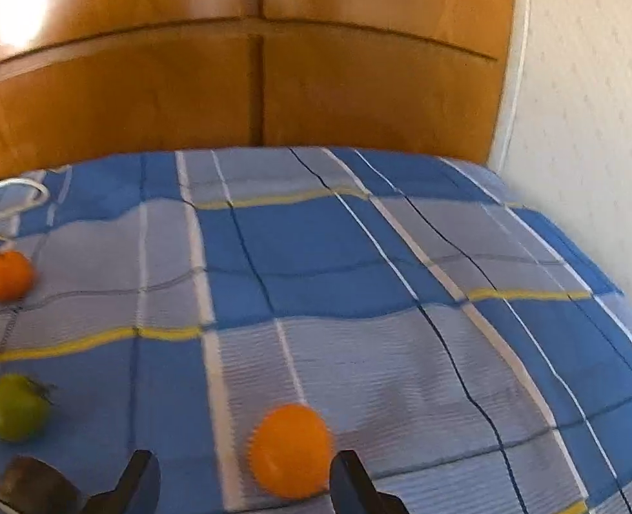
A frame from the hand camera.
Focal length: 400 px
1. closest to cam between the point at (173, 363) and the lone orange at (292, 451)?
The lone orange at (292, 451).
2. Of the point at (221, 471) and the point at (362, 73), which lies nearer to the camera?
The point at (221, 471).
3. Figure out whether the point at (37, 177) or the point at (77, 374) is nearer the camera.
The point at (77, 374).
